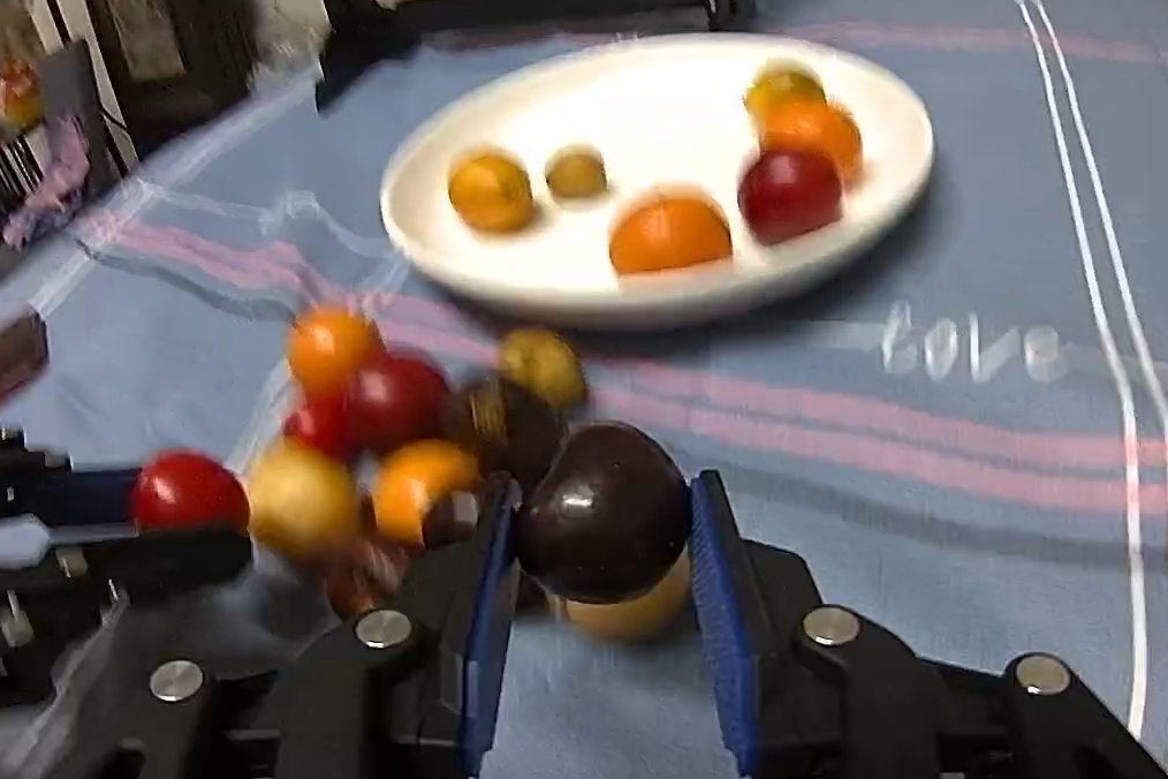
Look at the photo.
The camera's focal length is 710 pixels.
estimated width of the dark purple fruit seen at (603, 527): 1.0 in
the large red fruit seen at (788, 188) distance from lens: 9.9 in
nearer the camera, the white oval plate or the dark purple fruit seen at (603, 527): the dark purple fruit
